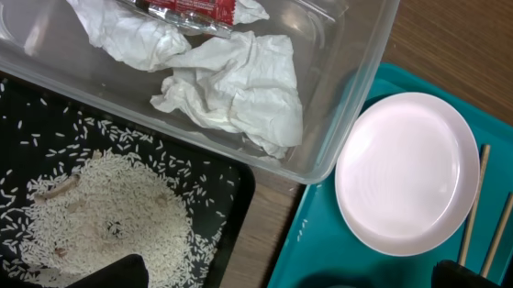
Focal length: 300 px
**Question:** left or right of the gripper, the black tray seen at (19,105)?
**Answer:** left

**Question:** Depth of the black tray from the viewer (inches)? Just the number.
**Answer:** 10.2

